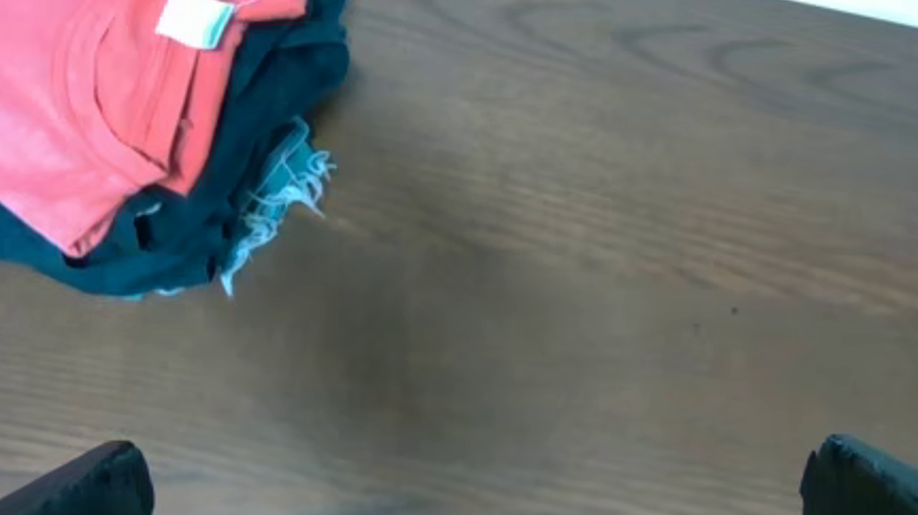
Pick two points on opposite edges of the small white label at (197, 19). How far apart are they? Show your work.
True size ≈ 3.6 cm
Edges: (164, 5), (223, 31)
Size in the image = √((223 − 164)² + (31 − 5)²) = 64 px
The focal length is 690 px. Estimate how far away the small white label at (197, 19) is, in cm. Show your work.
Distance = focal length × true size ÷ size in the image = 690 × 3.6 ÷ 64 = 38.8 cm
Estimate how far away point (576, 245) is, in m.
0.550
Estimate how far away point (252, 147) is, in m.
0.433
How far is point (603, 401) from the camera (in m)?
0.496
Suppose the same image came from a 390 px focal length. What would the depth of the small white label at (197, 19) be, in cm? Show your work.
Distance = focal length × true size ÷ size in the image = 390 × 3.6 ÷ 64 = 21.9 cm
